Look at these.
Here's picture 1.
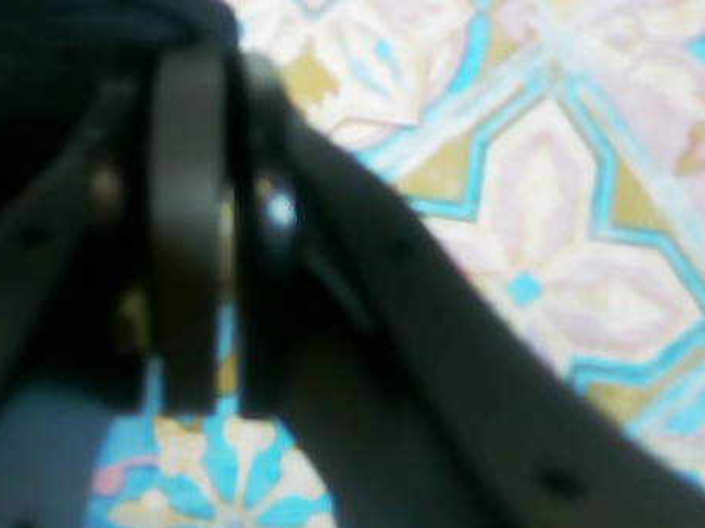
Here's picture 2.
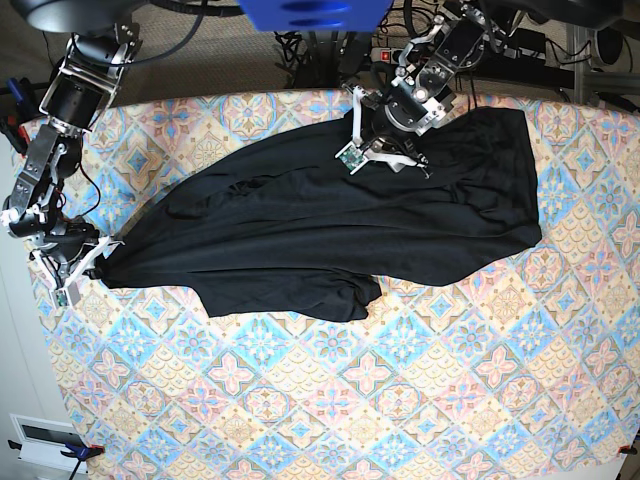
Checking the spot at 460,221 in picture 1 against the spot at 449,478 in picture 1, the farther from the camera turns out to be the spot at 460,221 in picture 1.
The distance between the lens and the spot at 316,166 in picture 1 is 0.095 m.
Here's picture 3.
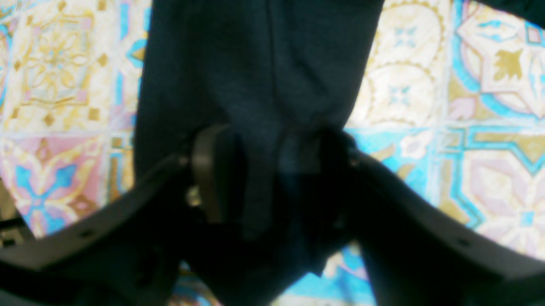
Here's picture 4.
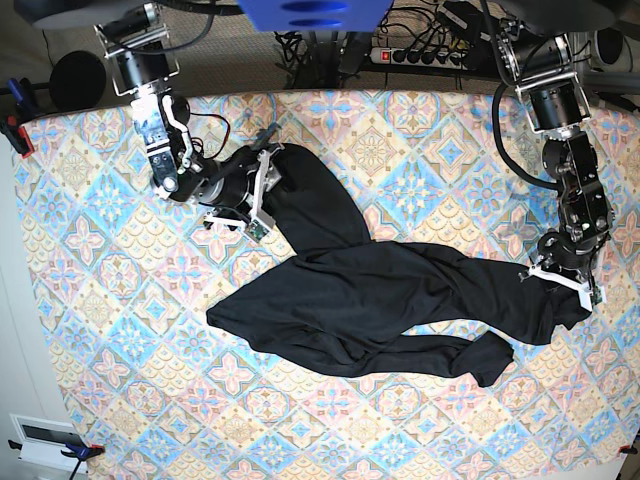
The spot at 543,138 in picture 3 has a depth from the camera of 0.100 m.
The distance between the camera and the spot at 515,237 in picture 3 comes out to 0.101 m.
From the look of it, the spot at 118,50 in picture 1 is 0.184 m from the camera.
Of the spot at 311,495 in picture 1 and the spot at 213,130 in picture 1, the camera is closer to the spot at 213,130 in picture 1.
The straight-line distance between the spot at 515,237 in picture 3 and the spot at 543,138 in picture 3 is 0.045 m.
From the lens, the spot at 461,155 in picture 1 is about 0.217 m away.
